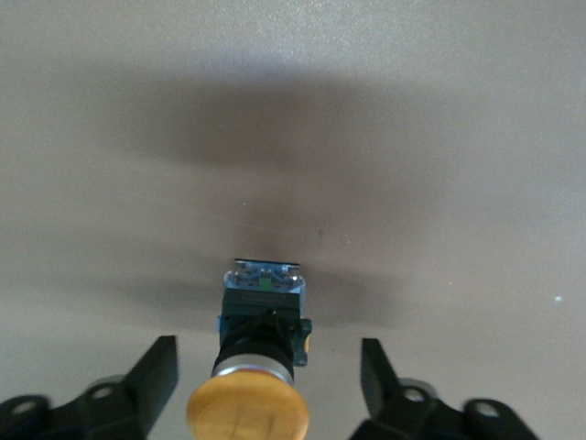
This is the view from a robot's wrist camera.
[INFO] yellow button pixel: (x=249, y=412)
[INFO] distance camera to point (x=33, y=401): 10.3 centimeters
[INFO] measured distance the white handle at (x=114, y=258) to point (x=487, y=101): not in frame
